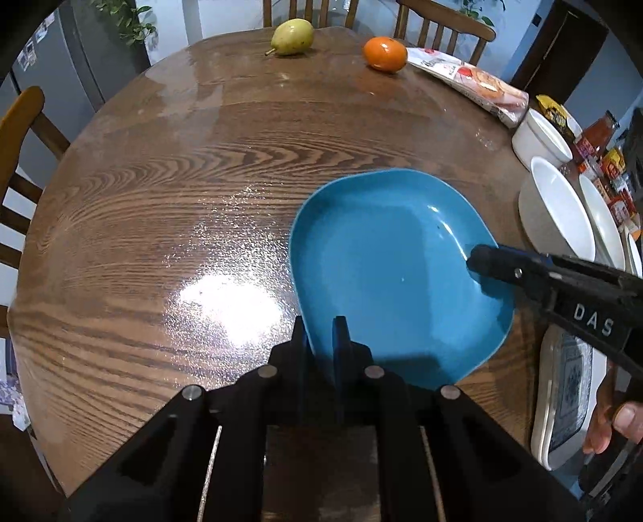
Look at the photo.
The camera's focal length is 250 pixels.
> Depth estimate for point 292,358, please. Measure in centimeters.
Point 292,358 sits about 8.8 cm away.
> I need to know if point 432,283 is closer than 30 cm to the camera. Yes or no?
Yes
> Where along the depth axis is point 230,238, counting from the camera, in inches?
Point 230,238 sits about 5.7 in away.
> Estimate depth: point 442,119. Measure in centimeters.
22.6 cm from the camera.
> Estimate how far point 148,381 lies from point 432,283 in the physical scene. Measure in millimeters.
It comes to 184 mm.
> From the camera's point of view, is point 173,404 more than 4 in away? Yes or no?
No
